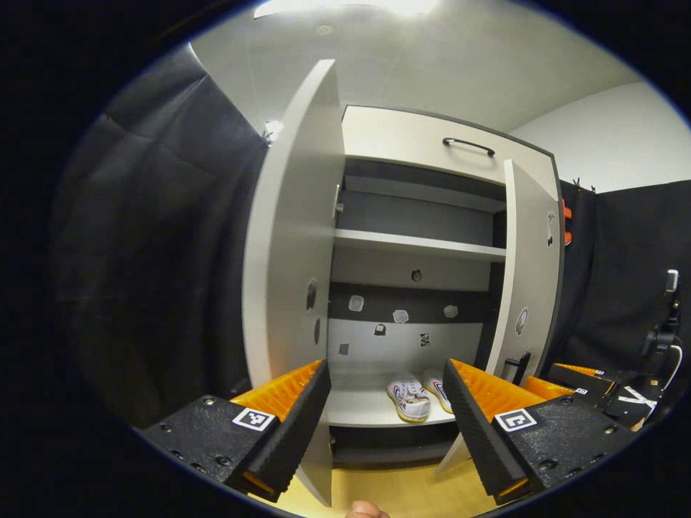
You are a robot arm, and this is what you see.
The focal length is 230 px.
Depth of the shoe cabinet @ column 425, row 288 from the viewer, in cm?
About 30.8cm
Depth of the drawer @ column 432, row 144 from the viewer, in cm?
About 18.7cm
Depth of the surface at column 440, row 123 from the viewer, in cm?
About 18.9cm
